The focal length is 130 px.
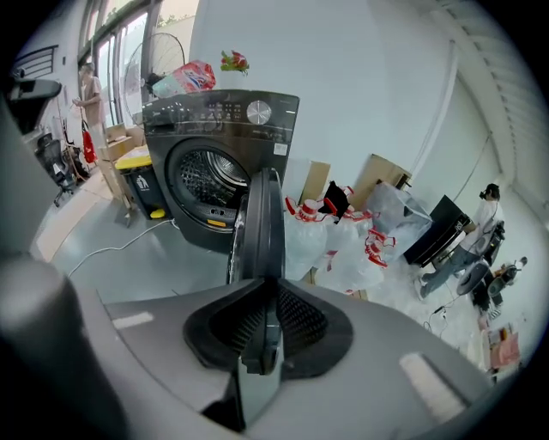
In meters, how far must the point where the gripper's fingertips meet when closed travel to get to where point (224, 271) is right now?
0.760

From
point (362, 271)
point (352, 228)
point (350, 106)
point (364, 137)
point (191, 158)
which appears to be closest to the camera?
point (191, 158)

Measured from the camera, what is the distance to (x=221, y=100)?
27.4 cm

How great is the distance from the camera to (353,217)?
2.157ft

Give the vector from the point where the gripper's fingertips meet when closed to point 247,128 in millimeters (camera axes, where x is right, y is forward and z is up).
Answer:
(-63, 220, 303)

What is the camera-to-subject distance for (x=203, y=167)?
1.698ft

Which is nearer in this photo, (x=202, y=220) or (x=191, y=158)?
(x=191, y=158)

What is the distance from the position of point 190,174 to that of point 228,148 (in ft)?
0.904

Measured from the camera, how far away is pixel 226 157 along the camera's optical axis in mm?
395

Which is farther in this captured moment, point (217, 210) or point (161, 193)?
point (161, 193)

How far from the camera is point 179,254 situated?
2.484 ft

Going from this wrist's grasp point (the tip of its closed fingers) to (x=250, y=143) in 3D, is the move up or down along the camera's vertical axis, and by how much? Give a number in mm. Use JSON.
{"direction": "up", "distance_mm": 271}

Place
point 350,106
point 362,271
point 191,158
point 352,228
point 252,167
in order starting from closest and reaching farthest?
point 252,167, point 191,158, point 362,271, point 352,228, point 350,106

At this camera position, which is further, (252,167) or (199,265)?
(199,265)

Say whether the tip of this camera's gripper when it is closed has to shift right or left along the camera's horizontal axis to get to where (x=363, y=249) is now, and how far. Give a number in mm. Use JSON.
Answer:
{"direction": "right", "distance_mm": 454}

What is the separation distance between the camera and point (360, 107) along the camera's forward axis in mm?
699

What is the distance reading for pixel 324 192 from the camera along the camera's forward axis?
1199 millimetres

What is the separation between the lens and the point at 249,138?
348 millimetres

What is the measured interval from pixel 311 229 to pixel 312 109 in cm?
91.9

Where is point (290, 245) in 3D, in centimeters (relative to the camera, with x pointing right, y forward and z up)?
(7.1, 49.3, -11.5)

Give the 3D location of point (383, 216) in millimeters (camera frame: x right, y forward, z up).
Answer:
(971, 929, -11)

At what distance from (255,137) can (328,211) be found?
391 millimetres

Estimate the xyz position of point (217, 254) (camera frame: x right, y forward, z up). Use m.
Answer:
(-0.365, 0.808, -0.261)

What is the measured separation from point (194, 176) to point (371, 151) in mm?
1344

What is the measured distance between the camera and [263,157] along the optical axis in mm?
385

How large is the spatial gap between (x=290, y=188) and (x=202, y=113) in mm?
865

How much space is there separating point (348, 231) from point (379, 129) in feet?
3.085
